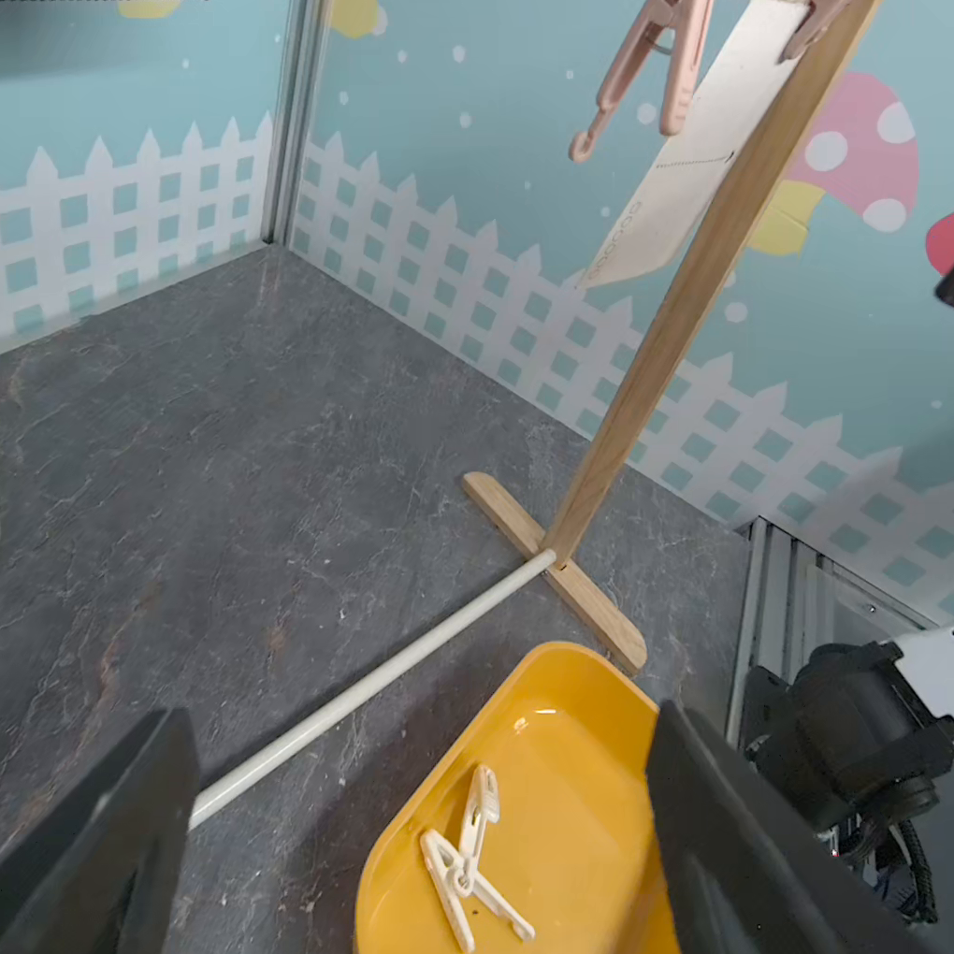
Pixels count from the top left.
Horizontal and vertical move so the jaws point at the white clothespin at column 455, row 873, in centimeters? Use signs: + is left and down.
-2.2, 31.8
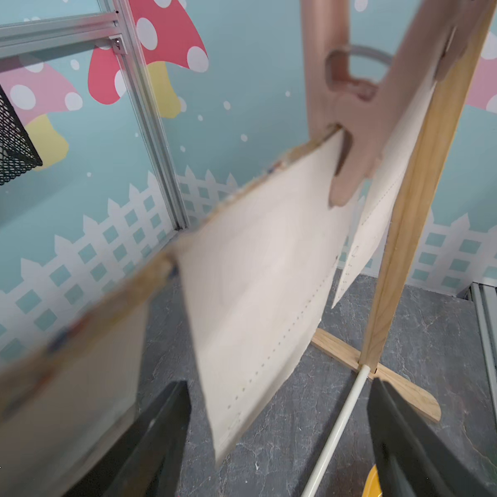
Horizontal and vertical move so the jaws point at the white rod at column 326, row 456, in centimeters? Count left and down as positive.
-6.5, 30.9
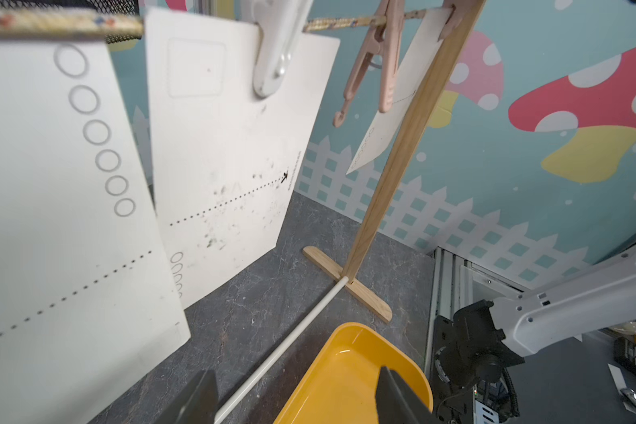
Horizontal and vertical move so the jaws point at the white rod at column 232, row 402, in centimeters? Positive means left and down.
8.5, 27.4
